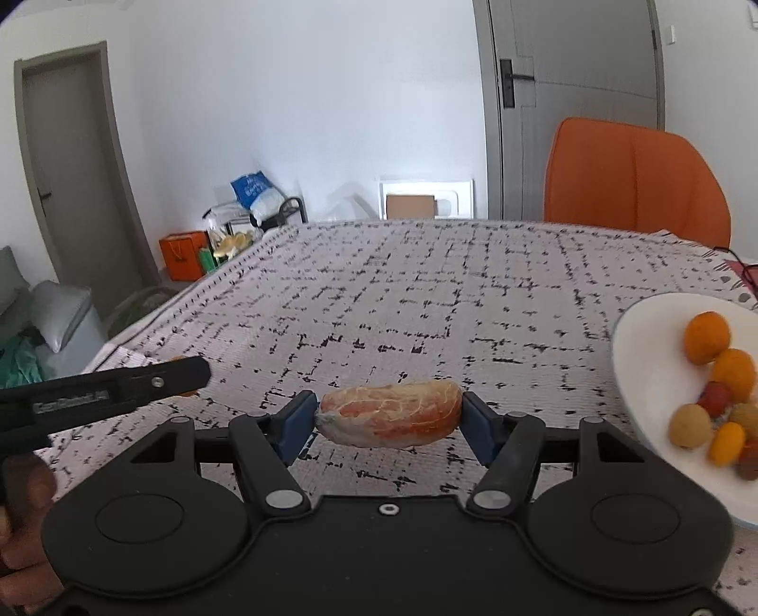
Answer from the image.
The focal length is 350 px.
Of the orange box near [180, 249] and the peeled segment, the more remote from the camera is the orange box.
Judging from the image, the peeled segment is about 5 centimetres long.
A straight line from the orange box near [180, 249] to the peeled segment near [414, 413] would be 252 centimetres long.
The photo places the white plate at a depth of 18 centimetres.
